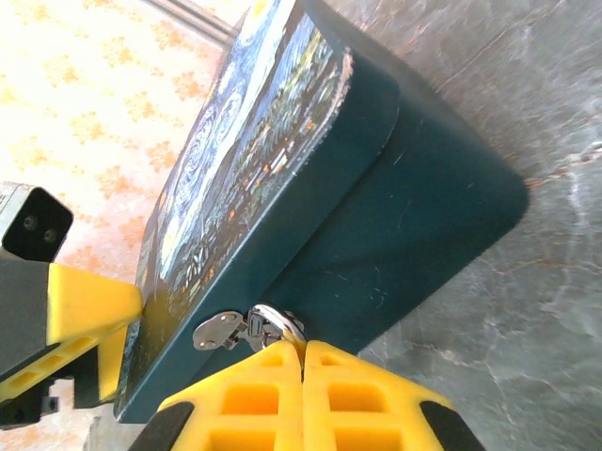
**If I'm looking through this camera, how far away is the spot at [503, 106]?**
12.8 cm

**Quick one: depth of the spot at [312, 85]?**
8.4 cm

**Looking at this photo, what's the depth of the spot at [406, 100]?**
8.0 cm

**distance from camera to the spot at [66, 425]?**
60.6 cm

